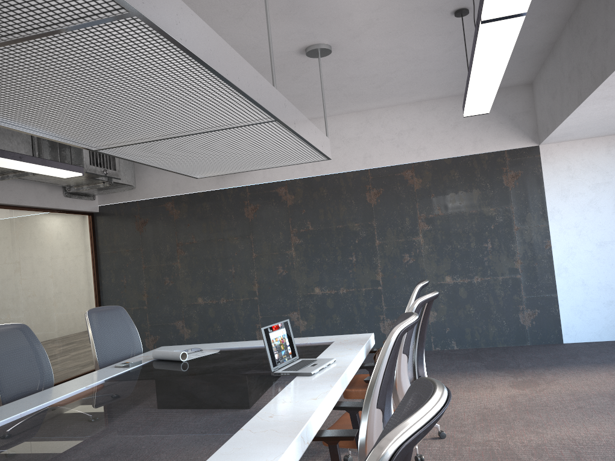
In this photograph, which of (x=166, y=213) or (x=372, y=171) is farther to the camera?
(x=166, y=213)

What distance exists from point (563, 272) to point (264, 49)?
15.2ft

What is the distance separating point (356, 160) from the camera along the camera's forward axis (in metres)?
7.45

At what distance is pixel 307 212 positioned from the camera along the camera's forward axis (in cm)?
760

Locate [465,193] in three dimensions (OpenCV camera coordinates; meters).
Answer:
(2.09, -0.49, 7.09)

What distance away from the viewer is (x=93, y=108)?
2.85 m

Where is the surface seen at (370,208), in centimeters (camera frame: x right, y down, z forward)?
(87, -31, 738)

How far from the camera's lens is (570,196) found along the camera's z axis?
22.2ft

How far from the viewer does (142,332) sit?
818 centimetres

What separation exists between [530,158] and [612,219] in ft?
4.07

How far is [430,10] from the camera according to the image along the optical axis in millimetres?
4452

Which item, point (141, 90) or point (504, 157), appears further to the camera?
point (504, 157)

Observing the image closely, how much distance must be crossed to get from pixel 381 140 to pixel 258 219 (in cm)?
208

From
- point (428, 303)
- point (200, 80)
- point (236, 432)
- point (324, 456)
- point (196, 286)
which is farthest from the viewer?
point (196, 286)

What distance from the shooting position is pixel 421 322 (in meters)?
3.04

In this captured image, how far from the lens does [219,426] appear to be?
2.24 meters

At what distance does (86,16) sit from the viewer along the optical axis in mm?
1837

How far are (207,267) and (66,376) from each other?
8.05 ft

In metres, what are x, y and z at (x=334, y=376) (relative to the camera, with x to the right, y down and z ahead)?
(0.15, 0.80, 2.93)

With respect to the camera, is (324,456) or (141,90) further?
(324,456)

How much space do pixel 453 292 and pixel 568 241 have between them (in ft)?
5.15

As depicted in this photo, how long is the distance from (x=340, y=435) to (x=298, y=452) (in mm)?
343

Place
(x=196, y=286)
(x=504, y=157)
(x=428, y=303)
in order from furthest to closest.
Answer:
(x=196, y=286)
(x=504, y=157)
(x=428, y=303)
